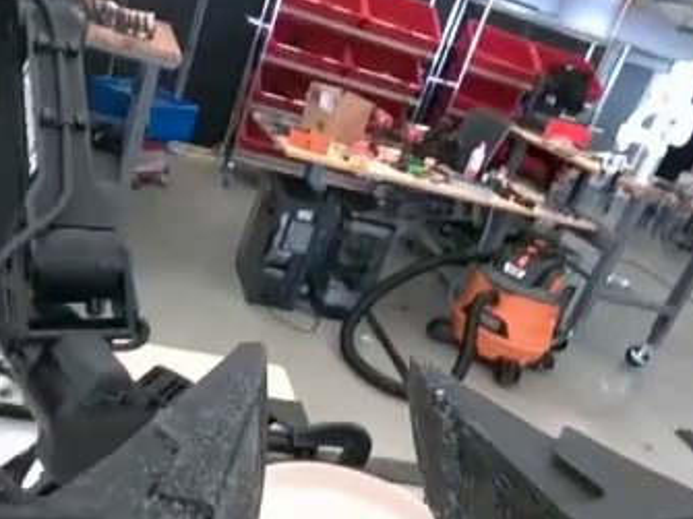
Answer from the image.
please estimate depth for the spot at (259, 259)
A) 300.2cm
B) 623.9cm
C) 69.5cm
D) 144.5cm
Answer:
A
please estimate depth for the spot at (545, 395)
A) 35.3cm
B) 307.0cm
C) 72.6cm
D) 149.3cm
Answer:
B
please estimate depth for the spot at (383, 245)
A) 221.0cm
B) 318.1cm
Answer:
B
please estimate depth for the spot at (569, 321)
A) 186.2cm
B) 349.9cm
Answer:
B
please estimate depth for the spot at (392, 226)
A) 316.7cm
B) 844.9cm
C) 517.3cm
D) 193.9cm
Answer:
A
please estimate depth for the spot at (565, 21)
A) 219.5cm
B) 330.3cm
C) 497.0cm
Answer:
C
